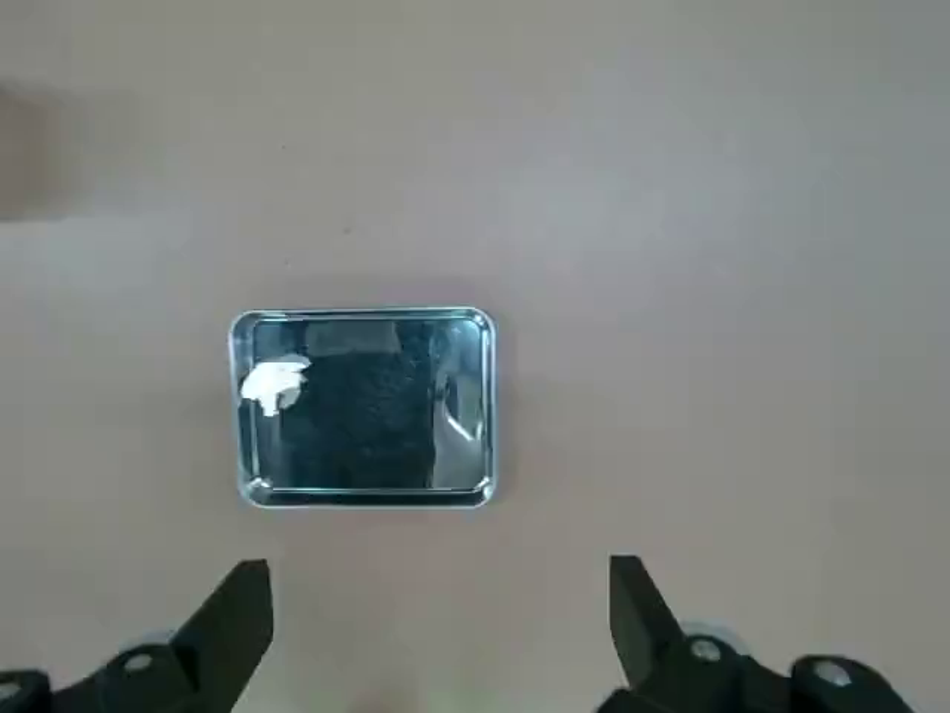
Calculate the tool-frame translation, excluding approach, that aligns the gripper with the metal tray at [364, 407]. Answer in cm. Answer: left: 10.8 and down: 4.5
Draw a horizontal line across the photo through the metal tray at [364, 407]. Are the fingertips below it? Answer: yes
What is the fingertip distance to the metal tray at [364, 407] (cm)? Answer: 44.6
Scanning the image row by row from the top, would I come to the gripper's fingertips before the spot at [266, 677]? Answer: yes
